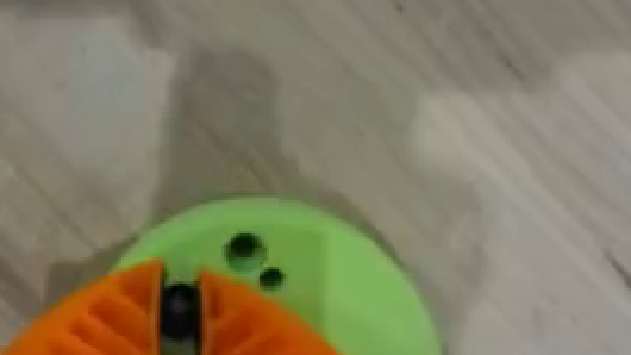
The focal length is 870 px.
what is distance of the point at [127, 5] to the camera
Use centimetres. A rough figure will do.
21
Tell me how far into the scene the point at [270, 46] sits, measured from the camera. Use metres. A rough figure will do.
0.21
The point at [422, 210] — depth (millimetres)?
227
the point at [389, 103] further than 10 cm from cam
Yes.
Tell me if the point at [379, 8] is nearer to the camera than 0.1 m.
No.
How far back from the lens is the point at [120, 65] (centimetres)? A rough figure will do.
21
